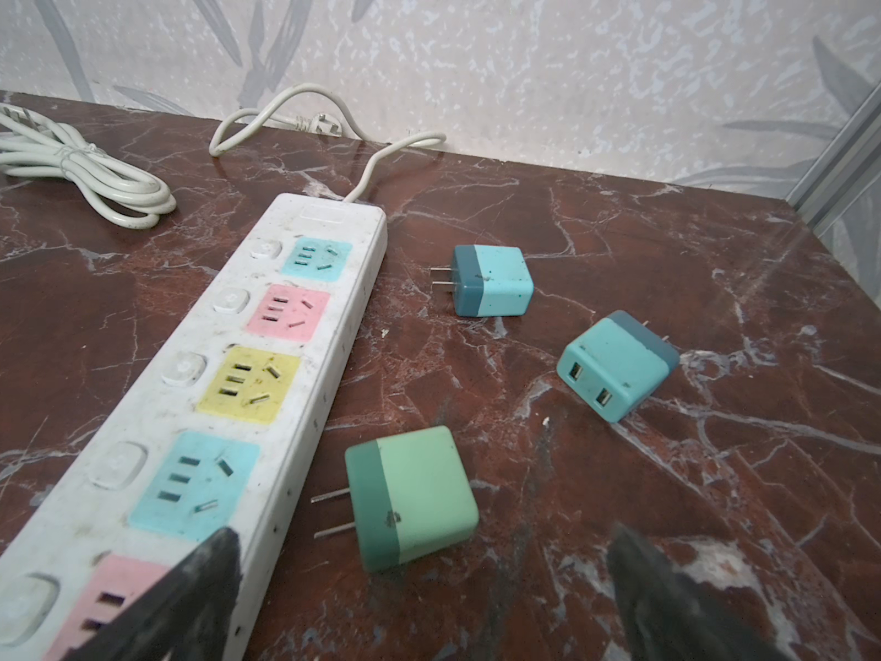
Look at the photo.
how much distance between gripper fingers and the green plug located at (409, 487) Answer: 4.9 cm
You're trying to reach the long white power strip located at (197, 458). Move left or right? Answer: left
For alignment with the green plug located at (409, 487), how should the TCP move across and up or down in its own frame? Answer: left 0.2 cm, down 2.7 cm
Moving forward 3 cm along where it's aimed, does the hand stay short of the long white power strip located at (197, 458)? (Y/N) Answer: Y
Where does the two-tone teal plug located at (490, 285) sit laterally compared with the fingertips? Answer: right 4.4 cm
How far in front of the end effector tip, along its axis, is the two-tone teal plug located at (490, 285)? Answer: 14.7 cm
